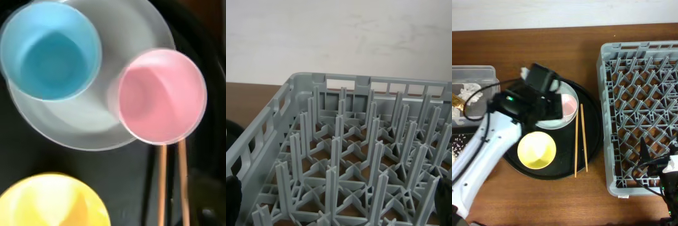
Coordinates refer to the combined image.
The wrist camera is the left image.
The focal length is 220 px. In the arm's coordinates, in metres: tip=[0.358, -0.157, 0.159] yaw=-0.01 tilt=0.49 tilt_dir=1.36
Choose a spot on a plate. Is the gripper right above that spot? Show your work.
Plate: pixel (72, 127)
Going straight down, the gripper lands at: (71, 136)
Offset right in the image ≈ 0.001 m
Offset up in the image ≈ 0.010 m
Image right, in the arm's axes = (cos(yaw), sin(yaw)) = (cos(-0.01), sin(-0.01)) = (1.000, -0.010)
Image up, in the arm's axes = (-sin(yaw), cos(yaw)) = (0.010, 1.000)
Move = offset right × image right + offset up × image up = 0.001 × (1.000, -0.010) + 0.010 × (0.010, 1.000) = (0.001, 0.010) m
Target = tip + move = (0.358, -0.157) + (0.001, 0.010) = (0.359, -0.147) m
Distance to move = √(0.001² + 0.010²) = 0.010 m
Lined up (within 0.02 m)? 0.010 < 0.02, so yes
